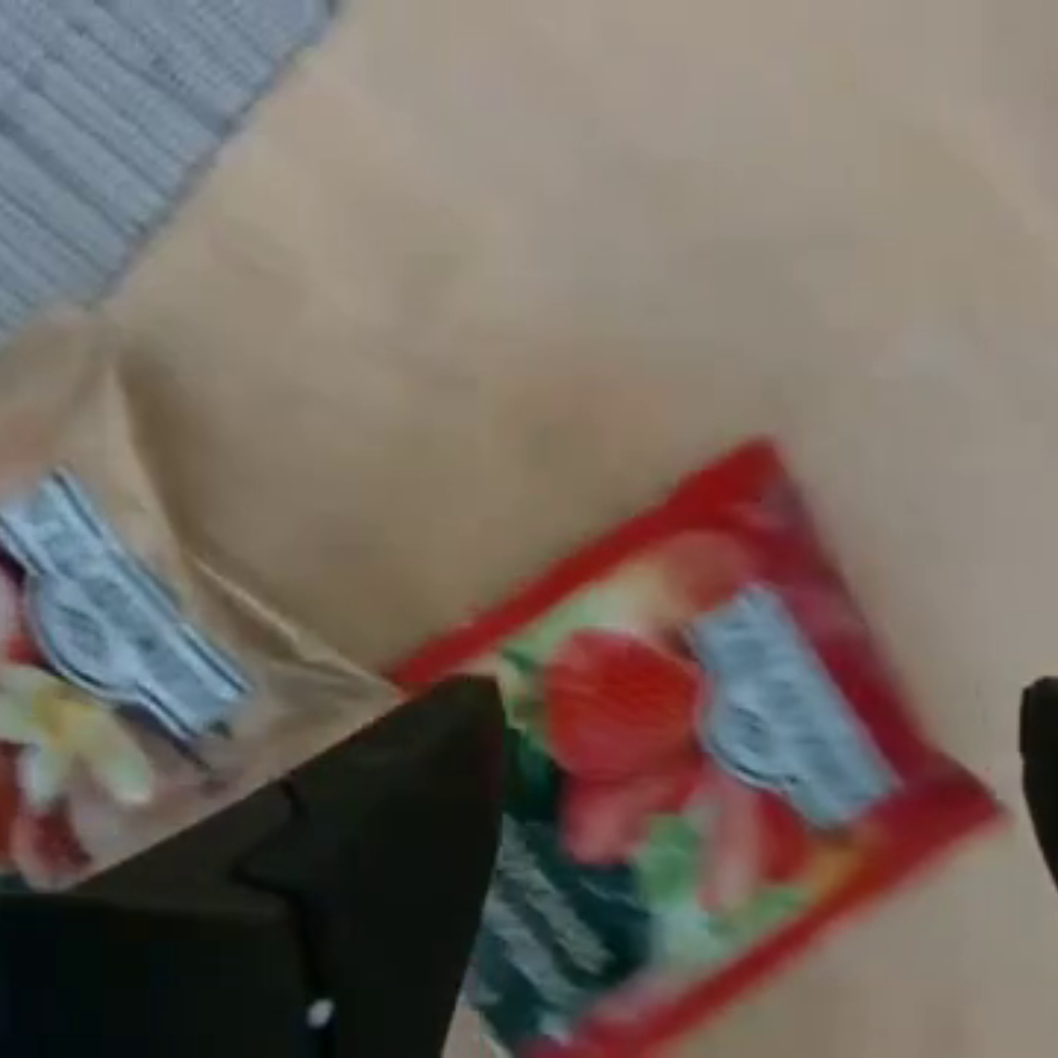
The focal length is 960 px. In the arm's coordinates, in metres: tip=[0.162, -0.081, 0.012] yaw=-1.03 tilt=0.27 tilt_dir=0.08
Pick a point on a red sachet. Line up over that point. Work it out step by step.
Red sachet: pixel (683, 733)
Going straight down, the gripper lands at: (739, 656)
Gap right in the image ~ -0.007 m
Gap up in the image ~ -0.010 m
Image right, in the arm's axes = (cos(yaw), sin(yaw)) = (cos(-1.03), sin(-1.03)) = (0.515, -0.857)
Image up, in the arm's axes = (-sin(yaw), cos(yaw)) = (0.857, 0.515)
Move = gap right * image right + gap up * image up = -0.007 * (0.515, -0.857) + (-0.010) * (0.857, 0.515) = (-0.012, 0.001) m
Target = tip + move = (0.162, -0.081) + (-0.012, 0.001) = (0.150, -0.080) m
Distance to move = sqrt((-0.012)**2 + 0.001**2) = 0.012 m
Lined up before the move (within 0.02 m)? 0.012 < 0.02, so yes
